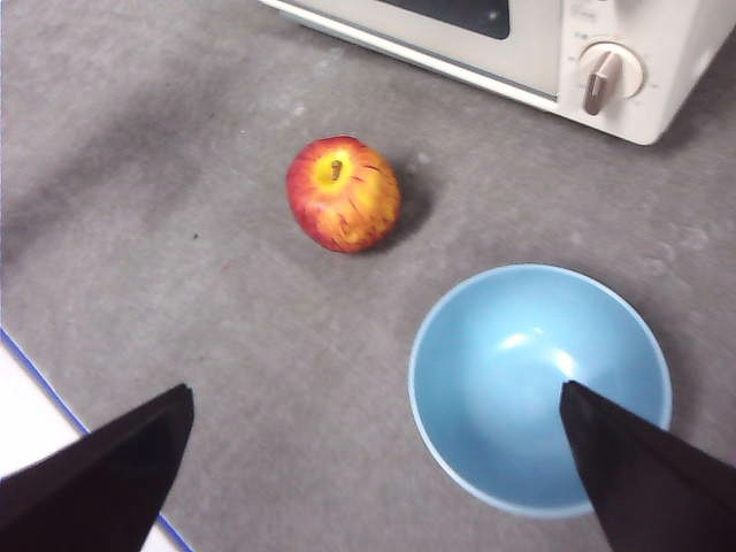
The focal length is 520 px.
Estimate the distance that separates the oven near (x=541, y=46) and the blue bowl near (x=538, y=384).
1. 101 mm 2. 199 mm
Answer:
2. 199 mm
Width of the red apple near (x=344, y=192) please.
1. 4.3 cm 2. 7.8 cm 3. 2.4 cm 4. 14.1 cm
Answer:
2. 7.8 cm
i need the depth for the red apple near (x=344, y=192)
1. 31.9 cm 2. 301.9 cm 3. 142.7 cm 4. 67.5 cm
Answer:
1. 31.9 cm
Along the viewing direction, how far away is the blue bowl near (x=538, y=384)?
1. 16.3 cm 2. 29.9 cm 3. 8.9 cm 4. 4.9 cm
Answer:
2. 29.9 cm
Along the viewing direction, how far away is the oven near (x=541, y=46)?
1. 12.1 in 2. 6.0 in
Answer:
1. 12.1 in
